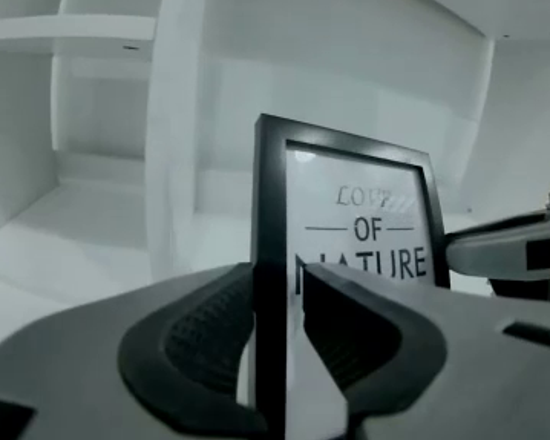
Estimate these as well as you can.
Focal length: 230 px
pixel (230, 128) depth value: 38 centimetres
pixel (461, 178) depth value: 55 centimetres
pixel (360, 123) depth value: 42 centimetres
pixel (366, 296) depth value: 8 centimetres
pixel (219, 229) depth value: 38 centimetres
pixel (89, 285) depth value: 22 centimetres
